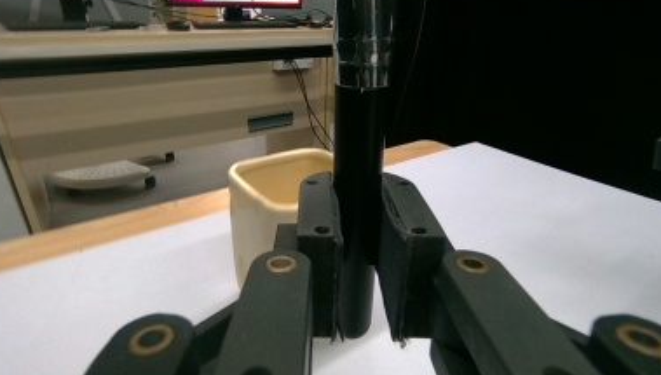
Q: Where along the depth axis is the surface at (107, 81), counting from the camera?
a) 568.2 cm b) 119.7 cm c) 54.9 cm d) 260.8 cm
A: b) 119.7 cm
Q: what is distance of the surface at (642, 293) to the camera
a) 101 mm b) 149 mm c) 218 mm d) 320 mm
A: d) 320 mm
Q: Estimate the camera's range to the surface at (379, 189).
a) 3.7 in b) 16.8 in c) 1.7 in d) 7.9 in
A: a) 3.7 in
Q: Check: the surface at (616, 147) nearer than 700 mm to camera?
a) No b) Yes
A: a) No
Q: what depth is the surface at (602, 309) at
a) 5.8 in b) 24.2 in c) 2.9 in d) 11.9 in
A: d) 11.9 in
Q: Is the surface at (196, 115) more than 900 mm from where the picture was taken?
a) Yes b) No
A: a) Yes
